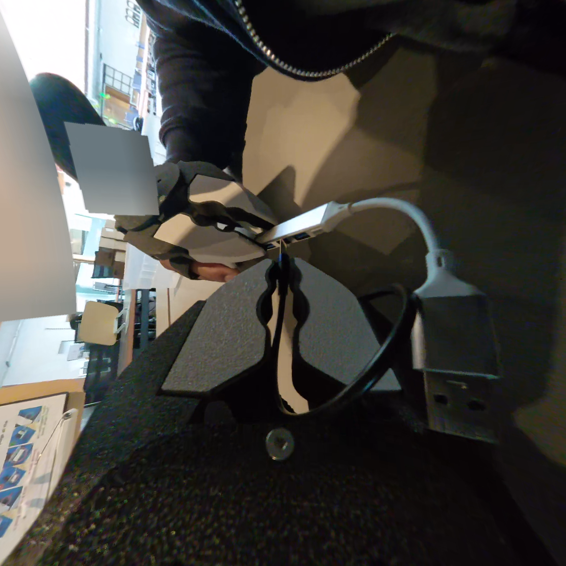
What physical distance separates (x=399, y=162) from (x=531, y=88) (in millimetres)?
53

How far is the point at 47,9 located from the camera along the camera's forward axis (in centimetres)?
392.5

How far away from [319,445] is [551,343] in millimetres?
91

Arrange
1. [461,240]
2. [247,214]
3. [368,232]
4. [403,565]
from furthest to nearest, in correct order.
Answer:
[247,214], [368,232], [461,240], [403,565]

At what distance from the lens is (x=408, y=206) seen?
0.271 ft

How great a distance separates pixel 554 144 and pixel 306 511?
0.137 m

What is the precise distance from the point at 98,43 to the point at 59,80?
697.6cm

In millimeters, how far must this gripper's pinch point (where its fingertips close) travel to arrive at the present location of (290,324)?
71

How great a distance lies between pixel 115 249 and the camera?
2.421m

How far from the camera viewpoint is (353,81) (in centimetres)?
16.9

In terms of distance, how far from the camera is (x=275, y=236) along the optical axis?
154 millimetres

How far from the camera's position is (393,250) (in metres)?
0.131

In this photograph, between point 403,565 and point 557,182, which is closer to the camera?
point 403,565

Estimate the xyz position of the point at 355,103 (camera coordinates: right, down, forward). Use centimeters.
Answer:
(5.0, -12.5, 16.5)

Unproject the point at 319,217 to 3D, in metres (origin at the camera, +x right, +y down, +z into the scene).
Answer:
(0.018, -0.033, 0.119)

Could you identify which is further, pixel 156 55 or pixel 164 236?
pixel 156 55

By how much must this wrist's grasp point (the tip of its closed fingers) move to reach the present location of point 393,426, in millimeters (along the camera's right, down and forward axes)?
(26, 45, -88)

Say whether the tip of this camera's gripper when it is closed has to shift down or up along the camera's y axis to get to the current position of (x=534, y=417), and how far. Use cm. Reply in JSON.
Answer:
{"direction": "down", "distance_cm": 5.8}

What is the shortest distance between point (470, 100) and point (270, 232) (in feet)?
0.389

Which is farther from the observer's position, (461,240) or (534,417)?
(461,240)

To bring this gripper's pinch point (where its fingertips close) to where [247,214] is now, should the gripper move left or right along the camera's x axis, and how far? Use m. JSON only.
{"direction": "left", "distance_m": 0.026}

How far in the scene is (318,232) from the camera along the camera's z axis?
127mm

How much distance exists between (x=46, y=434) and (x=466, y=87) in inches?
26.39

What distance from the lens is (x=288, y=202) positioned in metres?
0.219

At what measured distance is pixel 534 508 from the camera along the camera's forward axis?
0.080 metres

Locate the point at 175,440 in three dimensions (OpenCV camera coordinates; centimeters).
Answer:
(-2.2, 3.3, 4.9)

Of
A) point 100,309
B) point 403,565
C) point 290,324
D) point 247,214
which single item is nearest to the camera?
point 403,565
